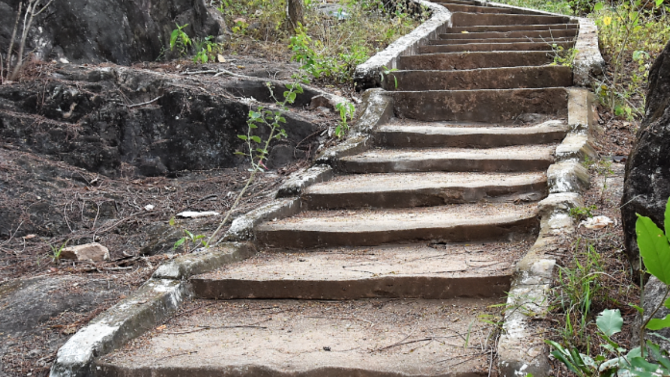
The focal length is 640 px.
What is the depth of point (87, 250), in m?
3.77
